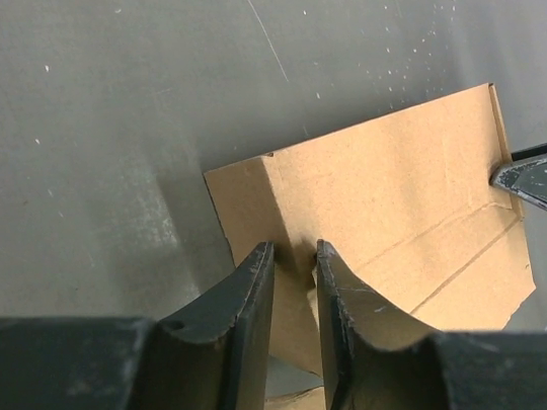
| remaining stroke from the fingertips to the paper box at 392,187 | 4cm |
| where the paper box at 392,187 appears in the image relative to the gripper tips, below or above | Above |
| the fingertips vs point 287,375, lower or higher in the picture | Higher |
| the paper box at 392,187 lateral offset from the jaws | Right: 5cm |
